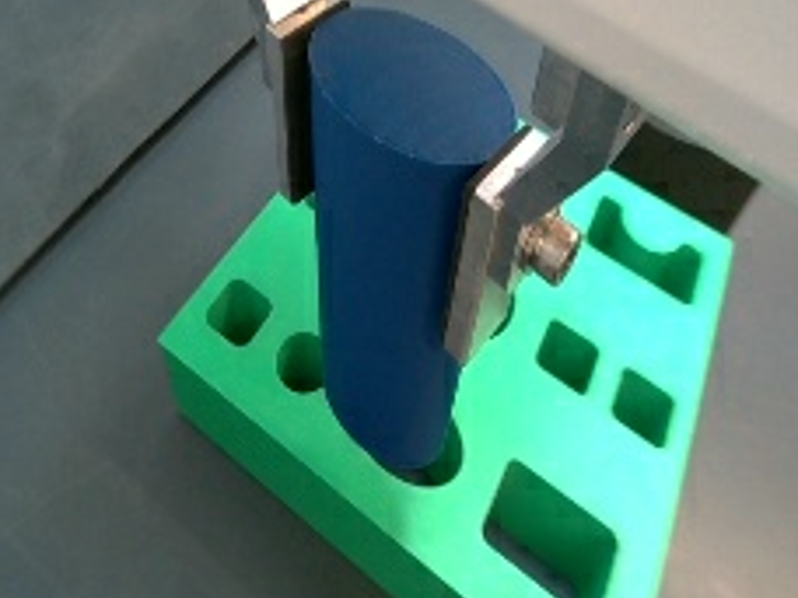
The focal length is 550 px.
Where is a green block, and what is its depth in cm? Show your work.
Location: (537, 547)
Edges: (361, 565), (668, 207)
Apparent size = sqrt((668 - 361)^2 + (565 - 207)^2) = 472 px
True size ≈ 24.3 cm
Depth = focal length * true size / apparent size = 550 * 24.3 / 472 = 28.3 cm
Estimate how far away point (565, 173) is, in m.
0.10
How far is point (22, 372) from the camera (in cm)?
30.7
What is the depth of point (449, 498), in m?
0.24
